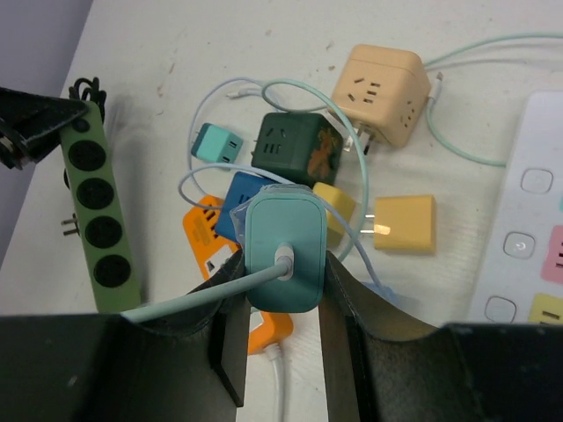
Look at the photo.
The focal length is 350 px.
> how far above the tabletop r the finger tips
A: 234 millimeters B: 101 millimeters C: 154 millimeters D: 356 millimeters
C
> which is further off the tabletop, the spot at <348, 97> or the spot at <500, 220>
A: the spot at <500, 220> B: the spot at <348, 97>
B
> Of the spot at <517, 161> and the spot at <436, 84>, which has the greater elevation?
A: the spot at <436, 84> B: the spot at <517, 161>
B
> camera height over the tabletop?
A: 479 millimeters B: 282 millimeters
B
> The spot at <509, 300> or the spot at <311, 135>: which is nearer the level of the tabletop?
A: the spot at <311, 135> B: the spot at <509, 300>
B
